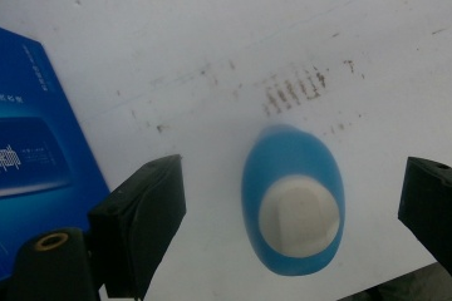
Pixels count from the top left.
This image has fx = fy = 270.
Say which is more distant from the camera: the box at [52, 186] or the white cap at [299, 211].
The box.
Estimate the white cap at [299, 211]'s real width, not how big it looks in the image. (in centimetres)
3.2 centimetres.
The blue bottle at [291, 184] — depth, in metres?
0.106 metres.
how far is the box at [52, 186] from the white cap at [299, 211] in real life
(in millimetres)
232 millimetres.
